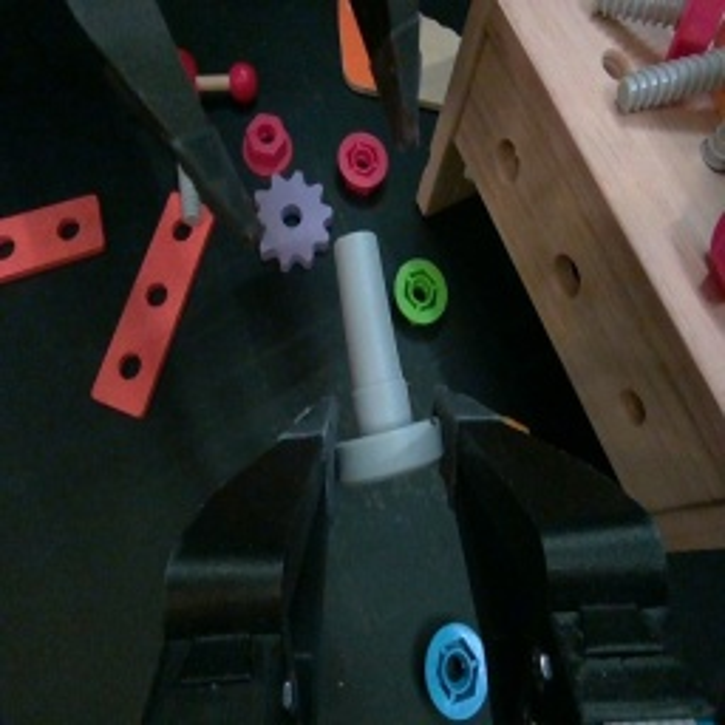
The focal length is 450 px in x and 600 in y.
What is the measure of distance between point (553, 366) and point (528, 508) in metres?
0.225

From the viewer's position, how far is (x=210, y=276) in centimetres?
27.3

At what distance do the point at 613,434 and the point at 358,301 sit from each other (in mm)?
141

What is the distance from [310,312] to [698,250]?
7.60 inches

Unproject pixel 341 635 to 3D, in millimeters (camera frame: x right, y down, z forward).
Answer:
(-12, 106, 227)

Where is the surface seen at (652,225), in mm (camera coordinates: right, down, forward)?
(110, -39, 168)

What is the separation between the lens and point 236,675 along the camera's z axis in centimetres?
6.8

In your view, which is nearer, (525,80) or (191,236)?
(525,80)

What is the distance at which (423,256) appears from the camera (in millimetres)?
294

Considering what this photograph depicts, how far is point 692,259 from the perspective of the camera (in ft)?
0.541

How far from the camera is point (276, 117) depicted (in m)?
0.312

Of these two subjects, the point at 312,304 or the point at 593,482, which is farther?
the point at 312,304

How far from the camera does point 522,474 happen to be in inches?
3.53

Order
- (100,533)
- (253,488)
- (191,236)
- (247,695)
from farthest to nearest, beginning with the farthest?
1. (191,236)
2. (100,533)
3. (253,488)
4. (247,695)

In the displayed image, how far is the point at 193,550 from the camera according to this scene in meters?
0.074

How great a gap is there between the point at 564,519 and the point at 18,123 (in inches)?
14.21

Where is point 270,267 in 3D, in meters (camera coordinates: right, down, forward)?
(-0.059, -0.044, 0.280)

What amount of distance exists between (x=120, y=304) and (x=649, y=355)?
0.271 meters

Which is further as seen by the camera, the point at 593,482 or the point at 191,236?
the point at 191,236

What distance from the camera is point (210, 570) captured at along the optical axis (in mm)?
72

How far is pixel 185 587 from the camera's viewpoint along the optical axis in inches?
2.79

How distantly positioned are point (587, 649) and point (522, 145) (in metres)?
0.178

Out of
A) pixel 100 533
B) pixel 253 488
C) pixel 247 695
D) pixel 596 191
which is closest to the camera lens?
pixel 247 695
